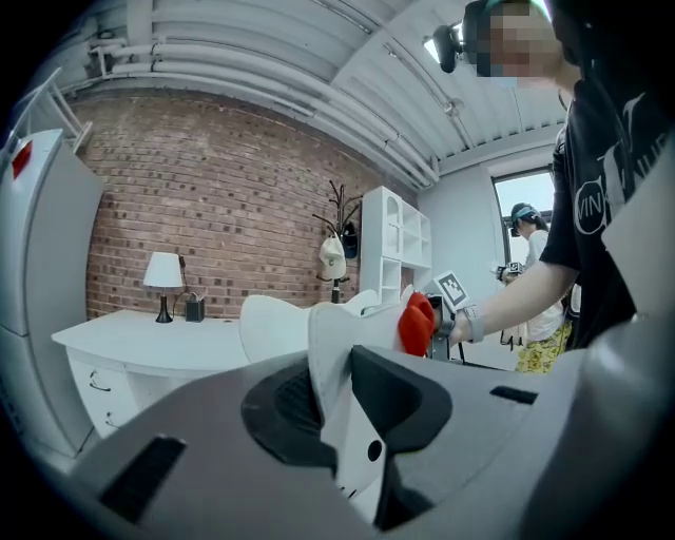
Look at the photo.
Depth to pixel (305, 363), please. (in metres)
0.085
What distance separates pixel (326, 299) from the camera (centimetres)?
133.9
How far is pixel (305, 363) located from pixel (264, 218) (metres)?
1.183
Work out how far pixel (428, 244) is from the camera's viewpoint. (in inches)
73.8
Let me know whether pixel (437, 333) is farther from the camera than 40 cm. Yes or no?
No
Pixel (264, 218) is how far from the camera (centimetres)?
105.9
